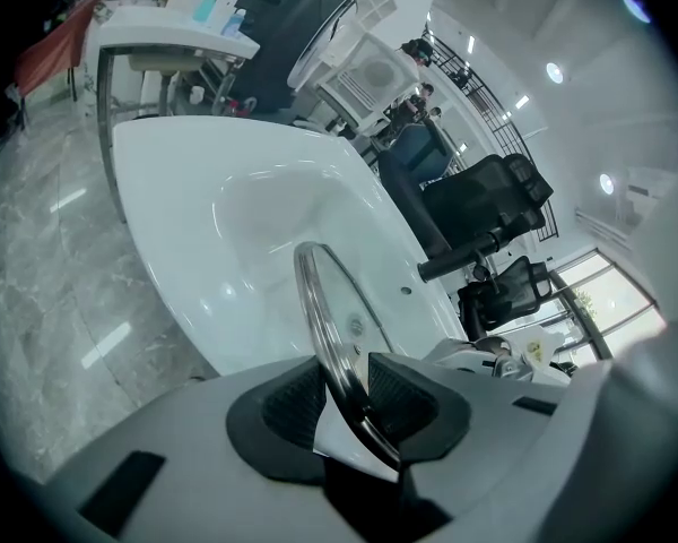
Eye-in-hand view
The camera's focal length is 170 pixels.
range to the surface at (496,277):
106cm.
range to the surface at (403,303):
31cm.
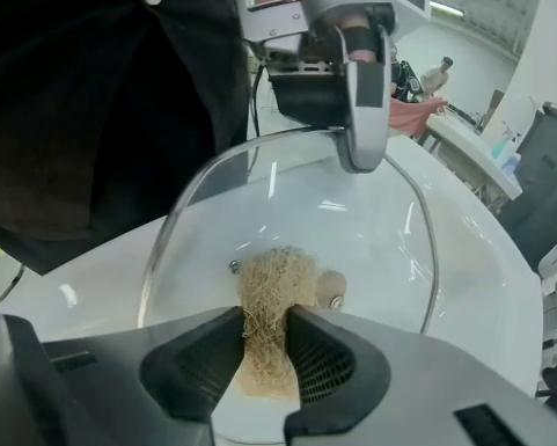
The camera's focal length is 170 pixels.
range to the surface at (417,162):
25cm.
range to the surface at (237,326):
9cm.
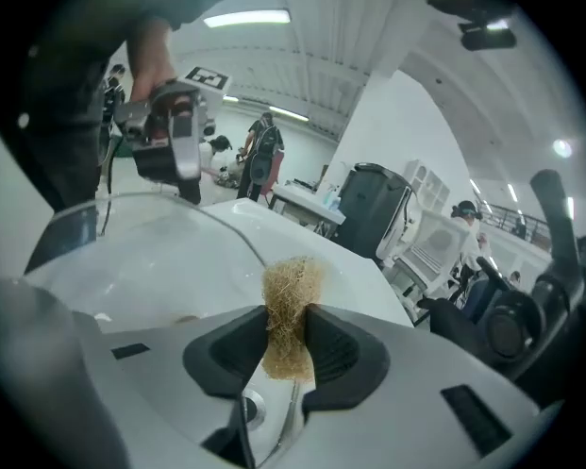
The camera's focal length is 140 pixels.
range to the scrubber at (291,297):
9cm.
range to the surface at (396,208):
116cm.
